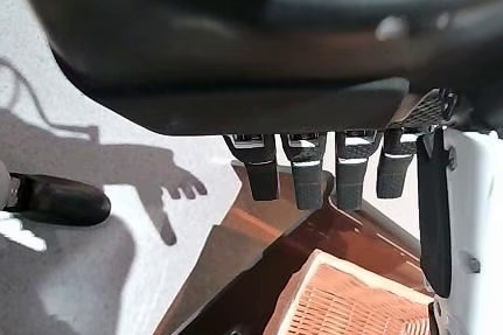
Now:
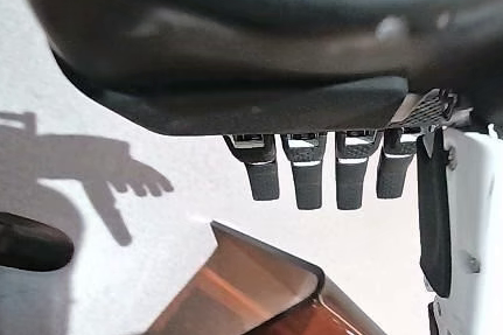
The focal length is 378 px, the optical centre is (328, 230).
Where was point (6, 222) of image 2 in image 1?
[44, 182]
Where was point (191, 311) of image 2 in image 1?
[230, 249]
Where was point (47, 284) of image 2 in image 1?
[94, 236]
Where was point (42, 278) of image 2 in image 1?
[89, 231]
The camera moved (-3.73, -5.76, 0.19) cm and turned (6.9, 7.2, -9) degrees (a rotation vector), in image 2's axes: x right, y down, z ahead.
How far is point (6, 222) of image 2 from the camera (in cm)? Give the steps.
Match in image 1: (44, 182)
Lens distortion: small
Without the rotation = (44, 182) rotated by (-6.9, -7.2, 9) degrees = (-24, 173)
Shift in y = 173 − 222 = -49 px
Pixels from centre = 173 − 230 = -57 px
Depth = (focal length × move down − pixels from centre × move ahead) / shift = (378 × (-5.76) − (-57) × 0.19) / (-49) = (-2177.28 − (-10.83)) / (-49) = -2166.45 / (-49) = 44.2 cm
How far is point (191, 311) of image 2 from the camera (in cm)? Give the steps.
Match in image 1: (230, 249)
Lens distortion: small
Without the rotation = (230, 249) rotated by (-6.9, -7.2, 9) degrees = (170, 276)
Shift in y = 276 − 311 = -35 px
Pixels from centre = 276 − 230 = 46 px
Depth = (focal length × move down − pixels from centre × move ahead) / shift = (378 × (-5.76) − 46 × 0.19) / (-35) = (-2177.28 − 8.74) / (-35) = -2186.02 / (-35) = 62.5 cm
